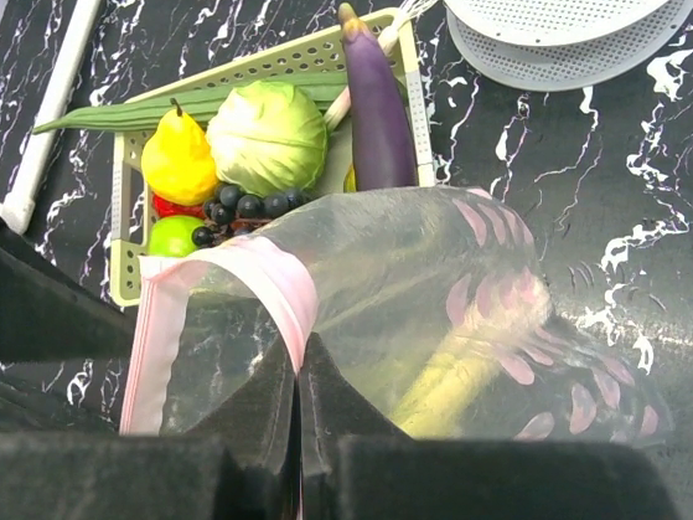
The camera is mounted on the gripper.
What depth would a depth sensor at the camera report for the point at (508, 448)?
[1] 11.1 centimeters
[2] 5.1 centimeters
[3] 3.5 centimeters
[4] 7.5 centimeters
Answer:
3
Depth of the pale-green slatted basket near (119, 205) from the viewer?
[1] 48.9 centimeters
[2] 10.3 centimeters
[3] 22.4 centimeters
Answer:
1
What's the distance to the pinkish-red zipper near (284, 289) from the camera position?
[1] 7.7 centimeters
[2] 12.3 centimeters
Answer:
2
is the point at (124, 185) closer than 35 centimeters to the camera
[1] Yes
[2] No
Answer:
2
